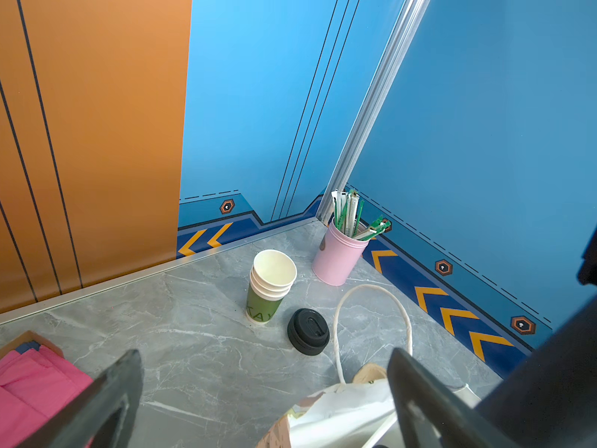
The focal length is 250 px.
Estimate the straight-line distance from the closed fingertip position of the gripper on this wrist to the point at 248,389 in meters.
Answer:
0.424

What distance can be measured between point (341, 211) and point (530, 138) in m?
0.432

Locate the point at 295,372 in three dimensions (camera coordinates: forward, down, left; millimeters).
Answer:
(501, 274, 9)

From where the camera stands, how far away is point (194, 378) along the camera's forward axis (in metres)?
0.423

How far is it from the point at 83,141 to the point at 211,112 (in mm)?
223

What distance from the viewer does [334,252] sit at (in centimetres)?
67.9

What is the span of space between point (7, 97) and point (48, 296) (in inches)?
13.90

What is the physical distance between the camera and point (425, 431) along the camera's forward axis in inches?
3.45

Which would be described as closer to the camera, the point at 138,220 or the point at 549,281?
the point at 138,220

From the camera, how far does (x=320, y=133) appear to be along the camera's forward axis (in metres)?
0.760

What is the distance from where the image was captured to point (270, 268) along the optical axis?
0.498 meters

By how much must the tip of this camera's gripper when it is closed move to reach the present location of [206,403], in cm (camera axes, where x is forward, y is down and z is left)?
(30.9, 23.0, 14.1)

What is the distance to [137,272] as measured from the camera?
53.2 centimetres

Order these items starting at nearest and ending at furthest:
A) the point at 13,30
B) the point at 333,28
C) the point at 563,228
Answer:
the point at 13,30 → the point at 333,28 → the point at 563,228

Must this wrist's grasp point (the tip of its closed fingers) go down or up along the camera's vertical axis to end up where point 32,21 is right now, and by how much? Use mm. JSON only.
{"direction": "up", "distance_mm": 272}

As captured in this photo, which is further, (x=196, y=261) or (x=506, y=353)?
(x=506, y=353)

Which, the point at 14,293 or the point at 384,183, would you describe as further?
the point at 384,183

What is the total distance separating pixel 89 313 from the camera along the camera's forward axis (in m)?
0.430

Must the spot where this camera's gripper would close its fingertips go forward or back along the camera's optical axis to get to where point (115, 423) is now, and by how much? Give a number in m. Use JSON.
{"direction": "back", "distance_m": 0.021}

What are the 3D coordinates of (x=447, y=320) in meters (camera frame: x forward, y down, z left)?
(0.818, 0.271, -0.438)

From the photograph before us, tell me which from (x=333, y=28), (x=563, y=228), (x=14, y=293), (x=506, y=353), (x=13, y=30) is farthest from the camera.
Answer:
(x=506, y=353)

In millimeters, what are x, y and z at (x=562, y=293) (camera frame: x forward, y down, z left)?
(645, 145, -584)

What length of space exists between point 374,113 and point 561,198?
0.472 meters

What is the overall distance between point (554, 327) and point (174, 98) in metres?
0.946

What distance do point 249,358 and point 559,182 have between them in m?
0.741

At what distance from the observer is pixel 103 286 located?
0.481m

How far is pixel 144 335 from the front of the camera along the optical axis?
1.452 feet
